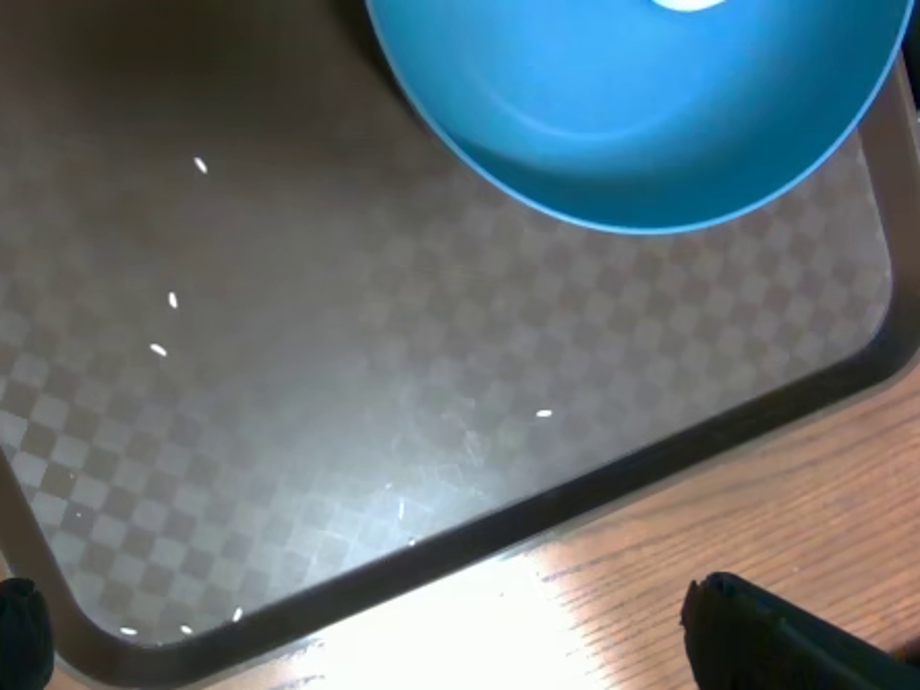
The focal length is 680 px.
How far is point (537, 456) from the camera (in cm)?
28.9
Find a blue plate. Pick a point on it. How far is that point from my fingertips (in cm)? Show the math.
Where the fingertips would meet: at (357, 612), depth ≈ 9.5 cm
Blue plate: at (645, 115), depth ≈ 27.6 cm
Forward = object depth − fingertip depth = 27.6 − 9.5 = 18.1 cm
Right of the fingertips ≈ 11.7 cm
Down from the fingertips ≈ -14.1 cm
Straight-line distance = √(forward² + right² + down²) = √(18.1² + 11.7² + (-14.1)²) = 25.8 cm
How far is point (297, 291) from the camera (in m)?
0.268
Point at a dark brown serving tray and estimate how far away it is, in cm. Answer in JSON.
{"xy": [291, 374], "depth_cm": 27.2}
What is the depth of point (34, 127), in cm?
25.0
